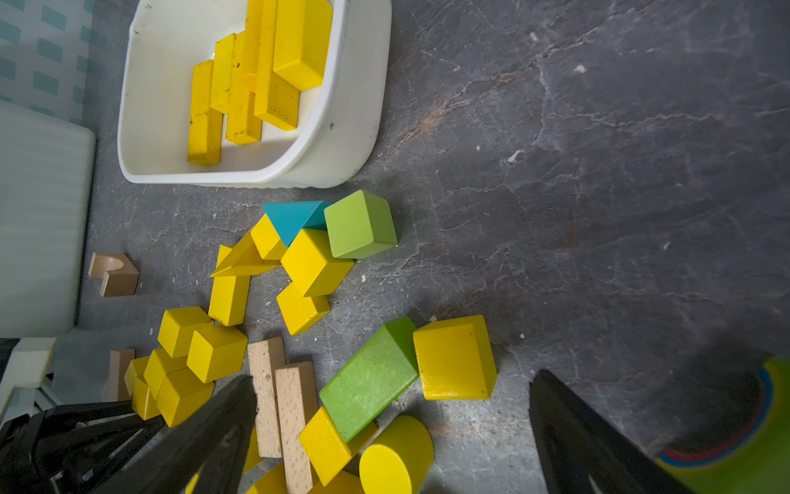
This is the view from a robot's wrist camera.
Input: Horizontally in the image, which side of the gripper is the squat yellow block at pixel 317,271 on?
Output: left
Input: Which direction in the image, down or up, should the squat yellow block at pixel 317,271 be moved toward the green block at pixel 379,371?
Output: down
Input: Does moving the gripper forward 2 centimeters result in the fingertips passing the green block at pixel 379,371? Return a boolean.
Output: false
